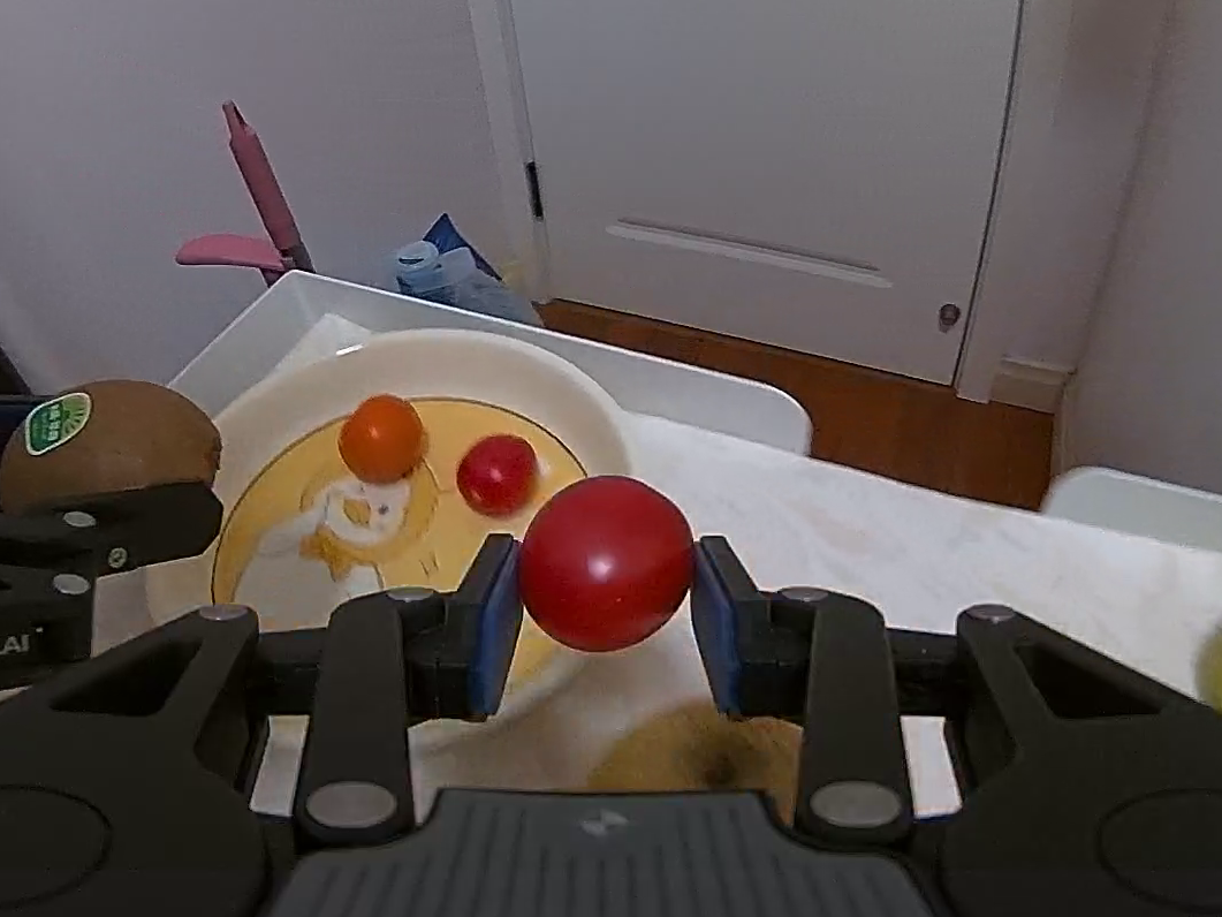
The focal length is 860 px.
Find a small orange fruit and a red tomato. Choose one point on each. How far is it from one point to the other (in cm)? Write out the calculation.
Small orange fruit: pixel (382, 437), depth ≈ 34.2 cm
Red tomato: pixel (609, 563), depth ≈ 13.0 cm
Difference across the image ≈ 8.9 cm
Depth difference = 34.2 − 13.0 = 21.2 cm
Straight-line distance = √(difference across the image² + depth difference²) = √(8.9² + 21.2²) = 23.0 cm
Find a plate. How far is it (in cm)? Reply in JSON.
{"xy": [590, 429], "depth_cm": 35.0}
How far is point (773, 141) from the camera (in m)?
1.240
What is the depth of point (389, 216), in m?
1.244
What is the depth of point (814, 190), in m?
1.263
